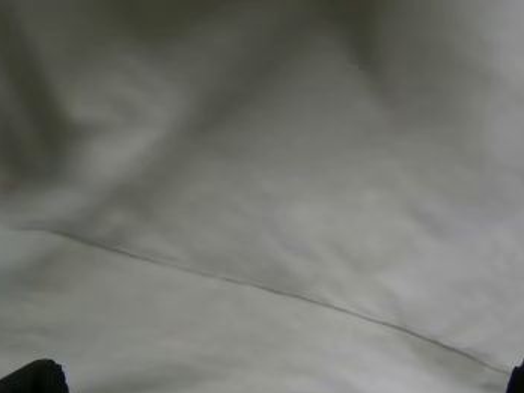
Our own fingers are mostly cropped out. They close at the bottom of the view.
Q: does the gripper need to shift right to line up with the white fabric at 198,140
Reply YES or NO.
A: NO
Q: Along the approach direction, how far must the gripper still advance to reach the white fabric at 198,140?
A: 6.7cm
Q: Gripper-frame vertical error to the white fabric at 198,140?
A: up by 2.8cm
